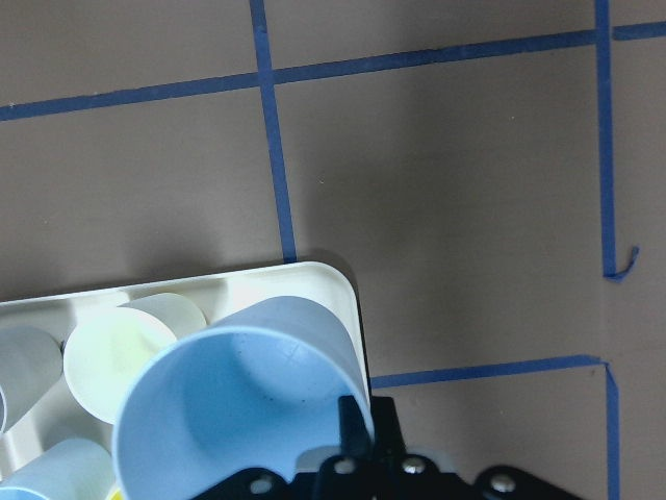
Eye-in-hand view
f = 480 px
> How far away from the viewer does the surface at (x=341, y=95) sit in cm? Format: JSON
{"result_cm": 34.8}
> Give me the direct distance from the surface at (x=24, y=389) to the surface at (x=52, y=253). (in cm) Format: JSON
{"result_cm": 10.2}
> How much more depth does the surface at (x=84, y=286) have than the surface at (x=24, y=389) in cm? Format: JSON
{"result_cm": 4.9}
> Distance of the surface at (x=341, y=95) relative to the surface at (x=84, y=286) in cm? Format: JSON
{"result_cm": 24.4}
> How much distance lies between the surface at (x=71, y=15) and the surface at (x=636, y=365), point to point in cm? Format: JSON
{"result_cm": 49.6}
